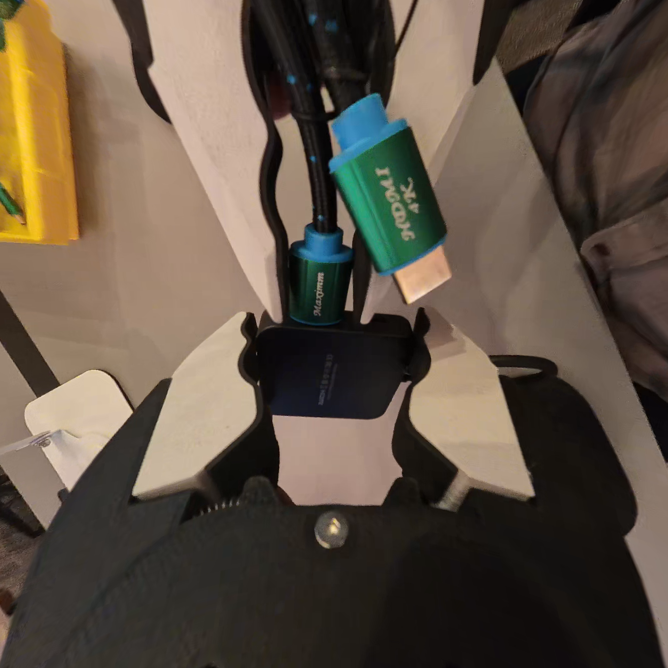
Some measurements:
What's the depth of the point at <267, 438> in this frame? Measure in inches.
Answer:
About 3.0in from the camera.
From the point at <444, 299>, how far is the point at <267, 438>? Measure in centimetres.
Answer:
Roughly 23.2cm in a straight line.
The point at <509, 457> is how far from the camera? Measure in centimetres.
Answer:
Around 6.4cm.
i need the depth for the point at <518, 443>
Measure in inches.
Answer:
Maybe 2.7in.
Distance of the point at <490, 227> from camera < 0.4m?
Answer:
yep
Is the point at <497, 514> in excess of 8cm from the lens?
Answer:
nope
